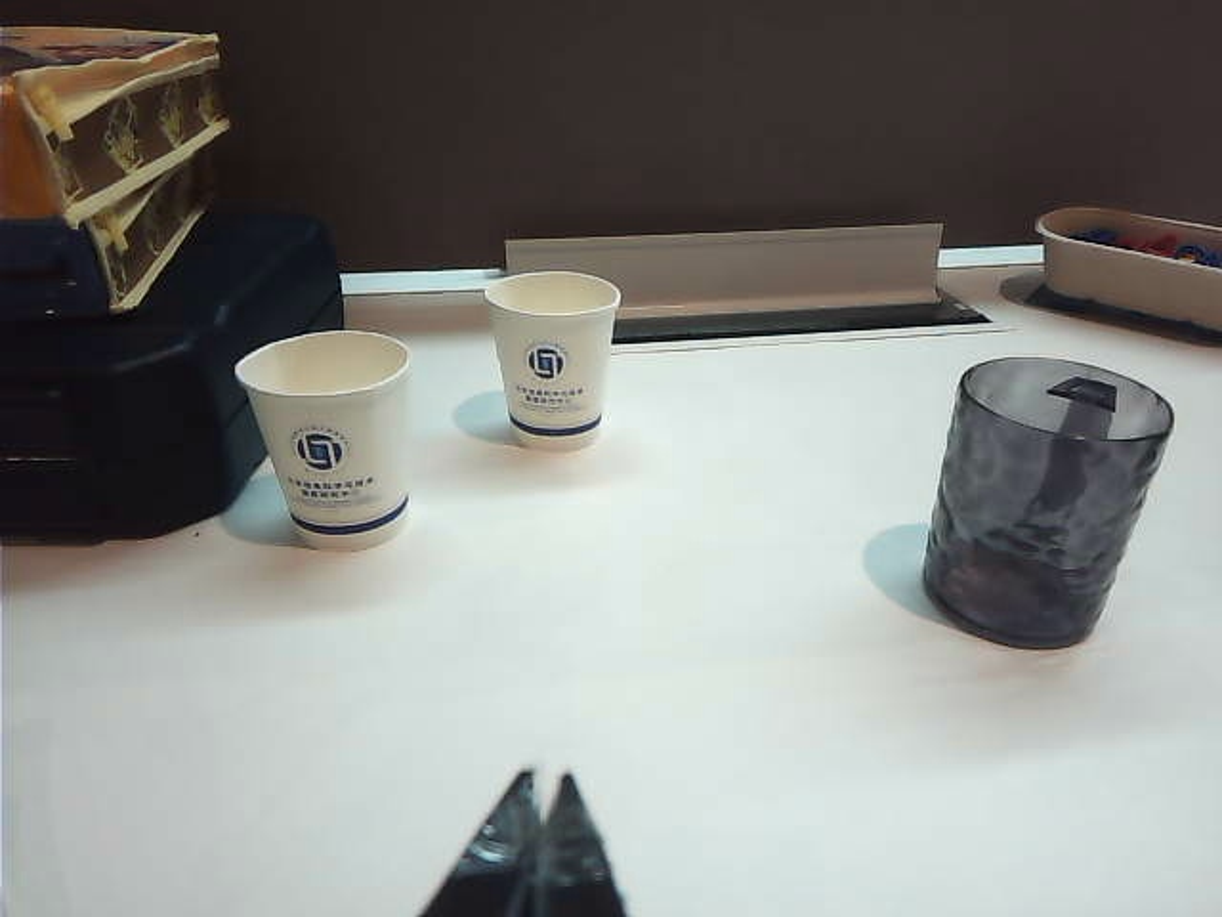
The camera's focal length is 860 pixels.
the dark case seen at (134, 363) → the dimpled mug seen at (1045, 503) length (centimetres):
38.3
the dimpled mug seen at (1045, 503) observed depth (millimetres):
326
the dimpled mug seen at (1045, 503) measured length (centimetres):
12.4
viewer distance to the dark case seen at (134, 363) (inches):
15.1
